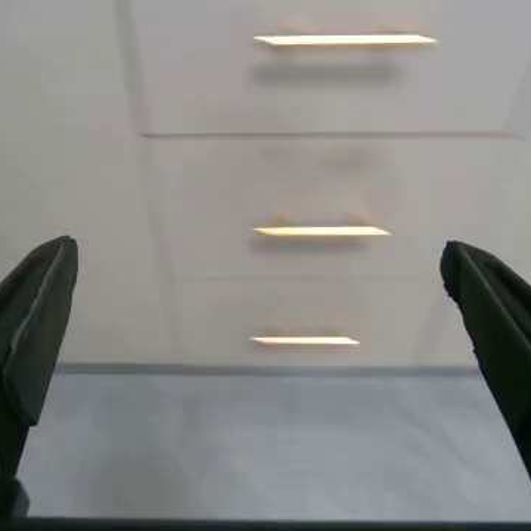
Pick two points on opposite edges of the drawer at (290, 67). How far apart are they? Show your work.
Real span: about 37.4 cm
Endpoints: (140, 67), (527, 67)
Apparent span = 527 - 140 = 387 px
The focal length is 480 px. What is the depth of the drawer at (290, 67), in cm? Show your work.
Depth = focal length * real span / apparent span = 480 * 37.4 / 387 = 46.4 cm
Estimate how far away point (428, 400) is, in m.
0.844
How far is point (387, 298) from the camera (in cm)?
72.5
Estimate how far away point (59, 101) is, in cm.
49.3
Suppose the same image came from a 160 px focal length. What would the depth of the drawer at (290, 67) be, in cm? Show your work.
Depth = focal length * real span / apparent span = 160 * 37.4 / 387 = 15.5 cm
